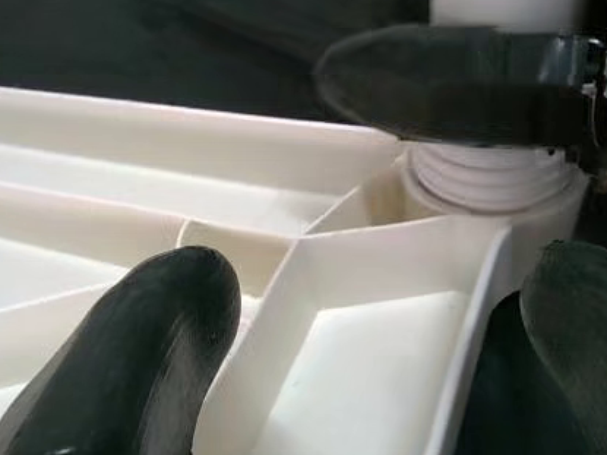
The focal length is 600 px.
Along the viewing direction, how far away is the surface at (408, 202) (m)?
0.171 m
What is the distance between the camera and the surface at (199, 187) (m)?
0.216 m
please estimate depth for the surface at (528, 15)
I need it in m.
0.122 m
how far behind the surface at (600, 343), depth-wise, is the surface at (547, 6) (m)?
0.046 m
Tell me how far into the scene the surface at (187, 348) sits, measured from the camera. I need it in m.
0.079 m
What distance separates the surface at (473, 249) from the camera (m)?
0.156 m
